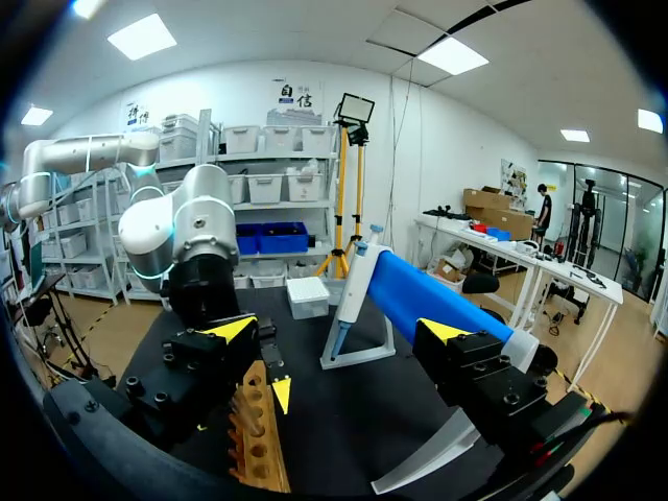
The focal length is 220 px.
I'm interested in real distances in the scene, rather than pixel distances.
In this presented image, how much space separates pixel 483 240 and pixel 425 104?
2076 mm

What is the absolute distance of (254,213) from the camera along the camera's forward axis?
7.295 ft

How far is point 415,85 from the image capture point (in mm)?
2305

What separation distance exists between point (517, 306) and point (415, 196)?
1875 millimetres

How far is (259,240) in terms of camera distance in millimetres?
1728

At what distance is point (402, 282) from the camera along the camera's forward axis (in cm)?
24.1

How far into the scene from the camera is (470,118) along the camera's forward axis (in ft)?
8.718

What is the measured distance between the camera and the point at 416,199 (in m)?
2.713

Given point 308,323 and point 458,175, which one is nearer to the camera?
point 308,323

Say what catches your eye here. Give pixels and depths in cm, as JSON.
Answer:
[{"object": "blue pipette", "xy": [341, 336], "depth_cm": 31.9}]

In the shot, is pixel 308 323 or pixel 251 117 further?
pixel 251 117

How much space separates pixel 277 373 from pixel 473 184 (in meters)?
3.706

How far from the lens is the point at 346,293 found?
30.1 centimetres

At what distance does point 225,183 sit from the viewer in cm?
32.5

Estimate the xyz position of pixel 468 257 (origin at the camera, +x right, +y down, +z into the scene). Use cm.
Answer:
(178.2, 18.4, 265.5)

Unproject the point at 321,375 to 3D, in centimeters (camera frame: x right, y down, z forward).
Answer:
(-3.3, 26.1, 38.2)

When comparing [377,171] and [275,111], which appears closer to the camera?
[275,111]

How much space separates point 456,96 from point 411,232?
2252mm
